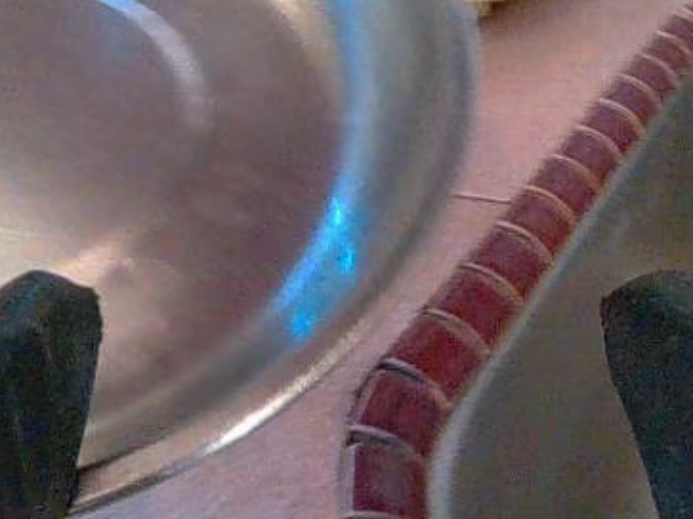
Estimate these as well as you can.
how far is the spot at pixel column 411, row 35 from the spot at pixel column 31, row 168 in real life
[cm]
7.8 centimeters.
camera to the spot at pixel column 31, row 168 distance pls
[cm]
14.6 centimeters.
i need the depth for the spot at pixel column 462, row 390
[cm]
18.0 centimeters.
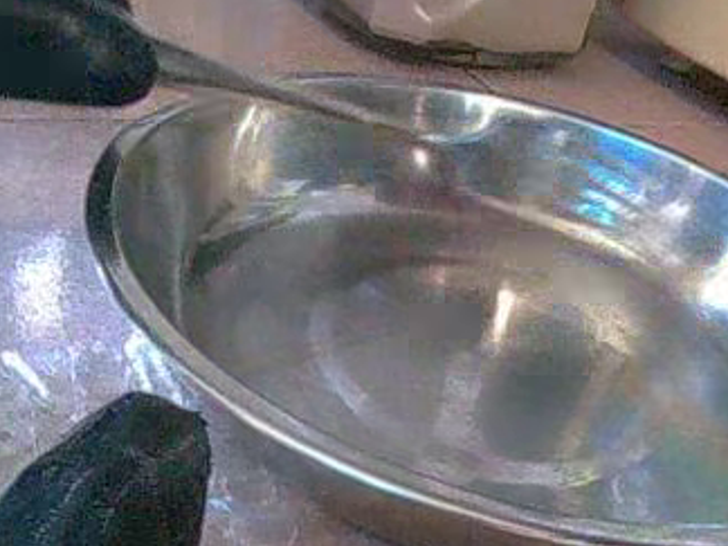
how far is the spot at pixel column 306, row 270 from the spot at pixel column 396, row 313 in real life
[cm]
2.5 centimeters.
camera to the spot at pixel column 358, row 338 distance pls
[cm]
21.3 centimeters.
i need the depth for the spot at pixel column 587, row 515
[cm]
17.4 centimeters.
